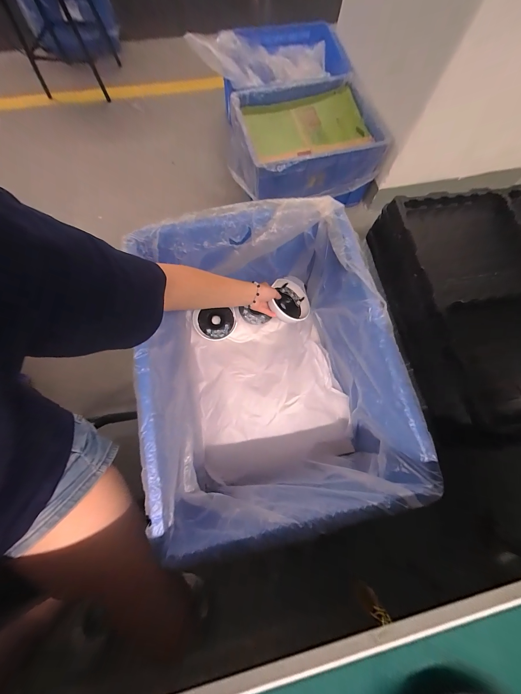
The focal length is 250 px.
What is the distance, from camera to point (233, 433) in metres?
0.596

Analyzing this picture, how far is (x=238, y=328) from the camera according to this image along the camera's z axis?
711 mm

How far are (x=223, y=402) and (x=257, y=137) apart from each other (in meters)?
1.198

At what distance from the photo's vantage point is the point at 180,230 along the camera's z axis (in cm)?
45.8

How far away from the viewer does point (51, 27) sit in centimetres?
141.3

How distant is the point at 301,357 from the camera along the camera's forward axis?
0.623 metres

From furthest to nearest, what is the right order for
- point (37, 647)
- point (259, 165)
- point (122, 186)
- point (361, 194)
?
point (122, 186)
point (361, 194)
point (259, 165)
point (37, 647)

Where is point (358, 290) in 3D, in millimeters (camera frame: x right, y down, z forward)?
(175, -100, 447)

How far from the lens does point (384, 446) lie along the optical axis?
44.0 cm

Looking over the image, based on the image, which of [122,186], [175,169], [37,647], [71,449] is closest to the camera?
[71,449]

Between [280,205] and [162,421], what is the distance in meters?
0.438

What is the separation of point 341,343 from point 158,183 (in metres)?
1.591

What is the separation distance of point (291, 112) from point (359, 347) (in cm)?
116.9

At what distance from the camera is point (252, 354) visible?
67.5cm

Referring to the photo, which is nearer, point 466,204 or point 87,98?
point 466,204

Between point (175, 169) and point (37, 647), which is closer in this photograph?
point (37, 647)

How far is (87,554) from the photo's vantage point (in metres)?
0.408

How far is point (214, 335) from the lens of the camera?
689 mm

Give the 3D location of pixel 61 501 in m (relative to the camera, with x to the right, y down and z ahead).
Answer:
(-0.288, 0.224, 0.362)

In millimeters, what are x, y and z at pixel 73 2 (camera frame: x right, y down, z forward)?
(-1036, -1904, 1385)

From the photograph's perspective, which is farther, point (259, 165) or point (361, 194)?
point (361, 194)

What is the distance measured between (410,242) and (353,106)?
892 millimetres

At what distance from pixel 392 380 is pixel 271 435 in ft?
0.992
